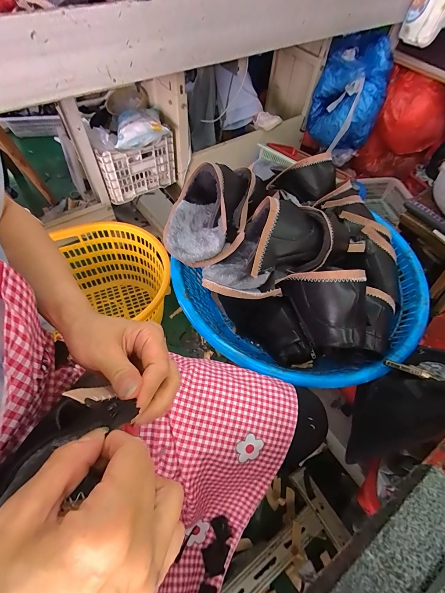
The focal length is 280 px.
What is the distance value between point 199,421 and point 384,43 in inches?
54.11

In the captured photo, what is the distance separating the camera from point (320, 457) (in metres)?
0.875

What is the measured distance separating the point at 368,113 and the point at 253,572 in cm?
166.3

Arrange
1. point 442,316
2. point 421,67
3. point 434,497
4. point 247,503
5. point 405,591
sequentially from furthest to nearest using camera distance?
point 421,67 → point 442,316 → point 247,503 → point 434,497 → point 405,591

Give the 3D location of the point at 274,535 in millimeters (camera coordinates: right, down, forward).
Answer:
(147, 677, 779)

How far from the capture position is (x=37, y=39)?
546 millimetres

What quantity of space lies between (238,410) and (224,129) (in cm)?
133.3

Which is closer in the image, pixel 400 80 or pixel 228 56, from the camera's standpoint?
pixel 228 56

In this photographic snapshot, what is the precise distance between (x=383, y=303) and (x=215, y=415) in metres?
0.367

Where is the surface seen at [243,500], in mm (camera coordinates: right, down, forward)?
(32, 308, 416)

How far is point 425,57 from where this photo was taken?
1021mm

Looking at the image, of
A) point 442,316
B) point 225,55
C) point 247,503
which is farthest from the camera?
point 225,55

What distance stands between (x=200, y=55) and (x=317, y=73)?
695 mm

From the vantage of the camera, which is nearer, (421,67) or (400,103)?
(421,67)

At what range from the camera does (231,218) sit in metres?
0.561

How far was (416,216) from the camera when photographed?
83.4cm

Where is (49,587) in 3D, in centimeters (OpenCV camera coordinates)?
(-6.7, 11.3, 10.6)

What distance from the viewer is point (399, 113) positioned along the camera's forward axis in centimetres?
118.3

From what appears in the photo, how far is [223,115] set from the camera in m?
1.158

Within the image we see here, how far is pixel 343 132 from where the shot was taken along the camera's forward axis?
1.234 metres

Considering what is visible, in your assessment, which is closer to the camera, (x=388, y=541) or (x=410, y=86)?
(x=388, y=541)

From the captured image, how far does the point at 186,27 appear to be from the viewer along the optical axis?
0.665 m

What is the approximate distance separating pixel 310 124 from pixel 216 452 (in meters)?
1.495
